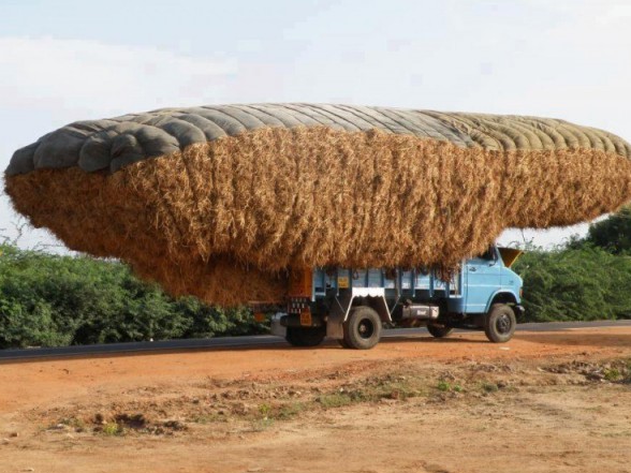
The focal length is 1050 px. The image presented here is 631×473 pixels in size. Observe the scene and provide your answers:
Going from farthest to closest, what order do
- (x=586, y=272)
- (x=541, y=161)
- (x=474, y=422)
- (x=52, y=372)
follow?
(x=586, y=272), (x=541, y=161), (x=52, y=372), (x=474, y=422)

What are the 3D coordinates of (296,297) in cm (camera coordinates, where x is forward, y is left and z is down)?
(1969, 35, 114)

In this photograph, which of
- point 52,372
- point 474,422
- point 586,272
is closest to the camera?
point 474,422

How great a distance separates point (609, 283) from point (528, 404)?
2127 cm

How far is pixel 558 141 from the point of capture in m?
21.6

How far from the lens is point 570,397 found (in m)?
14.4

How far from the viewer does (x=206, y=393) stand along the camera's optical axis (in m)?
14.7

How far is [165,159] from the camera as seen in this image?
16716mm

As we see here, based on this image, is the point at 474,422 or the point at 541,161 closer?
the point at 474,422

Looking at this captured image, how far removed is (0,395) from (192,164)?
4.76 meters

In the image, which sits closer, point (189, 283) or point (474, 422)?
point (474, 422)

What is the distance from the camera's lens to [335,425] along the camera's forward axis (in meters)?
12.5

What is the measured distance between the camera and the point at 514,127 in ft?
71.1

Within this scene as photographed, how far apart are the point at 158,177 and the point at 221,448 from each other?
6677 millimetres

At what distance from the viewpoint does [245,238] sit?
695 inches

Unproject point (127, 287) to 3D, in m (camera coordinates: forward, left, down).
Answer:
(25.98, 4.64, 1.27)

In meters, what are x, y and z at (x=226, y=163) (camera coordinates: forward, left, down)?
(17.19, 1.44, -1.19)

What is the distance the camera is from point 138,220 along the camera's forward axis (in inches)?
662

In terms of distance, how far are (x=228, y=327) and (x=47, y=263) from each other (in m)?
4.89

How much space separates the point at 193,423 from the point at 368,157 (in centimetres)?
768

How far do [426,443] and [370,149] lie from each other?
8651 millimetres

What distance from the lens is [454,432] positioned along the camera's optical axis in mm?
11714

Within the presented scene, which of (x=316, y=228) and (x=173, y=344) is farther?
(x=173, y=344)
